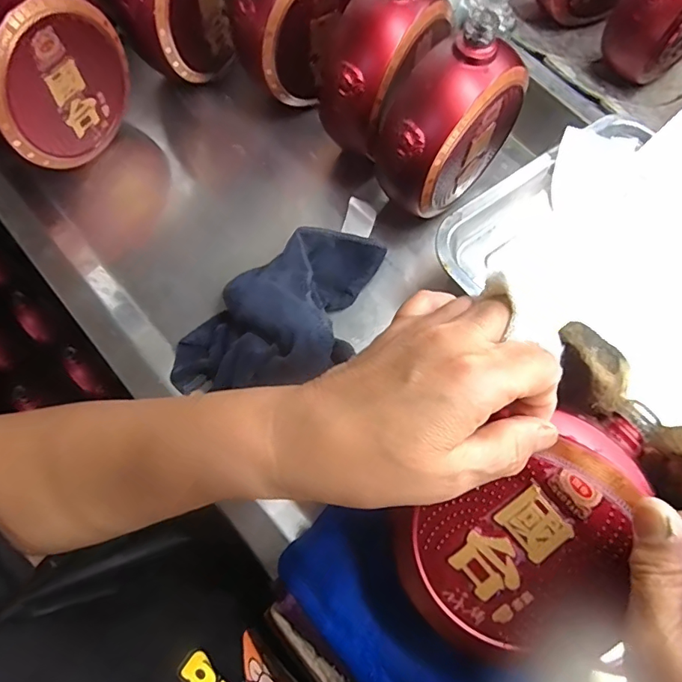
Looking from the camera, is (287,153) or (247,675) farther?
(287,153)

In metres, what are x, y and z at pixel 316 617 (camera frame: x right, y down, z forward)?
(-0.014, 0.163, 0.277)

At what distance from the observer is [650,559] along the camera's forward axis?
0.18 metres

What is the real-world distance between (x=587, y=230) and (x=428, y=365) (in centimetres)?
29.4

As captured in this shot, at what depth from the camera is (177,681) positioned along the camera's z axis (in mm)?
220

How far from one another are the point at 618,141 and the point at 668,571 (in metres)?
0.38

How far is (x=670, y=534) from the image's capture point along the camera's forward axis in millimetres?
184

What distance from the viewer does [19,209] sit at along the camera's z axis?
43.2cm

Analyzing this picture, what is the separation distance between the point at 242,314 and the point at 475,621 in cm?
25.0

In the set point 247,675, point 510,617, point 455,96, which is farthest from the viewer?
point 455,96

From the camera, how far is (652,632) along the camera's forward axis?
0.17m

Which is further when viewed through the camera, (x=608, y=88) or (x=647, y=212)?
(x=608, y=88)

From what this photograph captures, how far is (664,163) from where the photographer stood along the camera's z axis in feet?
1.38

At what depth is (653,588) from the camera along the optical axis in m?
0.18

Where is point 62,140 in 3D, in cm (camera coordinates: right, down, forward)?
(-23.7, -17.0, 43.0)

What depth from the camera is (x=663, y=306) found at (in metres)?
0.38

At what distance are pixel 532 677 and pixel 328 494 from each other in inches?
7.17

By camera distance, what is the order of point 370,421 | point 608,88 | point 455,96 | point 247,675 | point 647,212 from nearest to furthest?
point 370,421
point 247,675
point 455,96
point 647,212
point 608,88

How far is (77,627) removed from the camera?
0.24 metres

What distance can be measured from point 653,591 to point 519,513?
66mm

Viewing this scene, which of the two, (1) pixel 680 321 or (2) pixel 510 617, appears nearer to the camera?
(2) pixel 510 617

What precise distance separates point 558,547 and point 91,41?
0.50 meters

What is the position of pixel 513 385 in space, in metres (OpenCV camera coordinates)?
(0.068, 0.018, 0.186)
